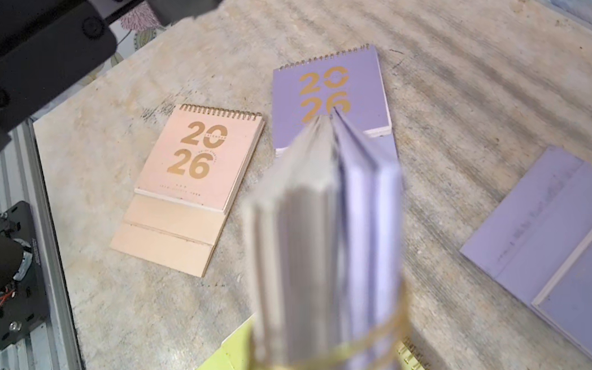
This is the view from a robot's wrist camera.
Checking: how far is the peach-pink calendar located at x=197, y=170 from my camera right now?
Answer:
20.5in
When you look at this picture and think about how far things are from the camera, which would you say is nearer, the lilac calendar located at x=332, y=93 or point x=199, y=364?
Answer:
point x=199, y=364
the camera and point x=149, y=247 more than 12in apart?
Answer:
yes
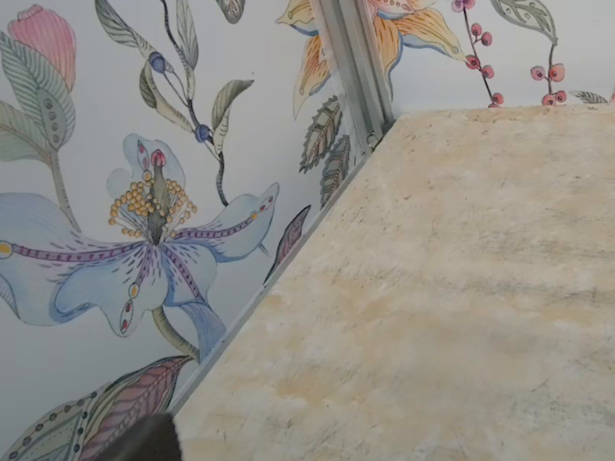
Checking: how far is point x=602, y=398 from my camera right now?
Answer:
9.0in
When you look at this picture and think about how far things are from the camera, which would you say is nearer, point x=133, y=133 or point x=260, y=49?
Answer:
point x=133, y=133
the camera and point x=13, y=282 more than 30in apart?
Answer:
no
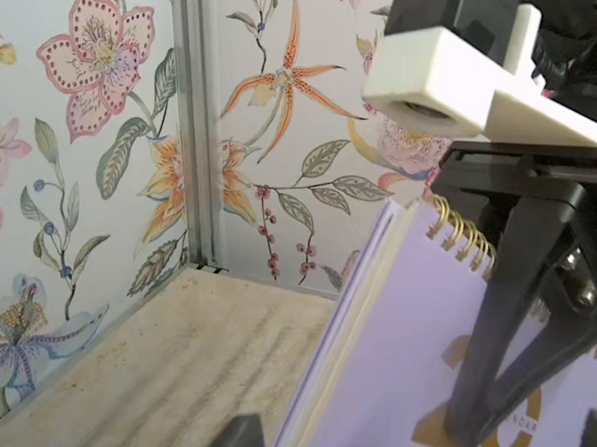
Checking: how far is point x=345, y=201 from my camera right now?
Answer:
29.8in
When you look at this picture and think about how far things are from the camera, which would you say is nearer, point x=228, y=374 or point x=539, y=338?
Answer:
point x=539, y=338
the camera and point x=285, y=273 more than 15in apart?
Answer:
yes
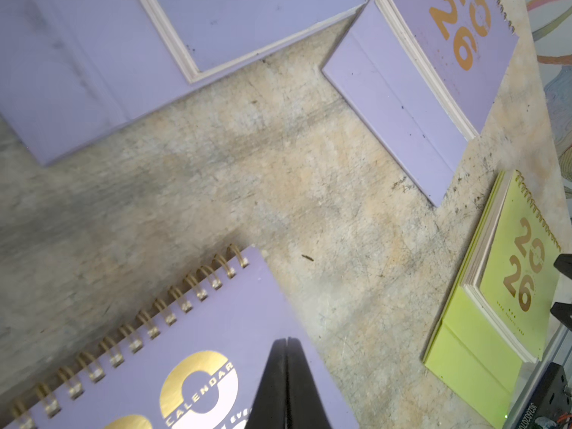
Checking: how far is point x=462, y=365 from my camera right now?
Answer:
9.4in
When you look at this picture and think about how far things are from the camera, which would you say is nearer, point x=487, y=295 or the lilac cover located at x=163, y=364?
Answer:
the lilac cover located at x=163, y=364
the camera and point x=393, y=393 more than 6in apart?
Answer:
yes
